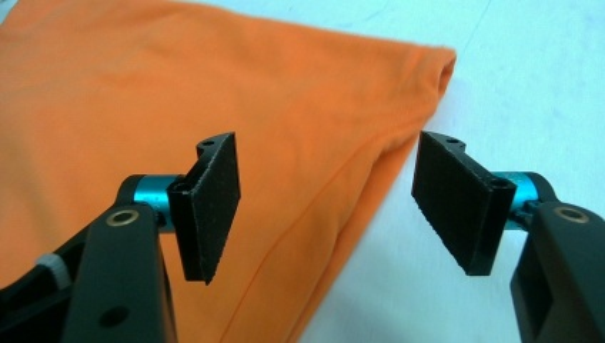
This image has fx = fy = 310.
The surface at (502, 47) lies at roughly 20.2 cm from the camera.
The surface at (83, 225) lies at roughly 17.2 cm from the camera.
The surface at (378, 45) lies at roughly 20.8 cm from the camera.
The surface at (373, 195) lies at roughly 15.5 cm from the camera.
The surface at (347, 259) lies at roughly 13.9 cm from the camera.
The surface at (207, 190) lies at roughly 8.1 cm from the camera.
